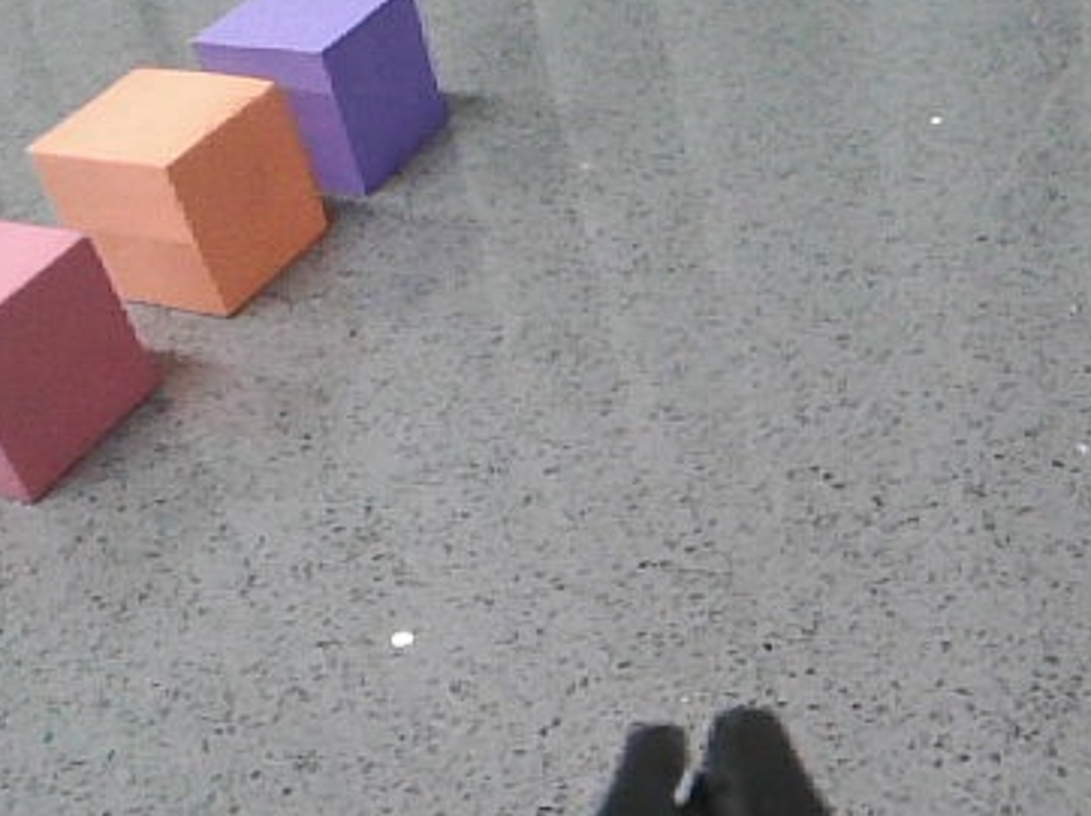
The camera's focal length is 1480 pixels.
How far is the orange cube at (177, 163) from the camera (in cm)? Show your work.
True span: about 8.8 cm
Endpoints: (118, 81), (264, 284)
Span in pixels = sqrt((264 - 118)^2 + (284 - 81)^2) = 250 px
Depth = focal length * true span / span in pixels = 1480 * 8.8 / 250 = 52.1 cm
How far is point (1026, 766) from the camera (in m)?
0.327
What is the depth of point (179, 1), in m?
0.745
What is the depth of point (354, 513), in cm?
42.4
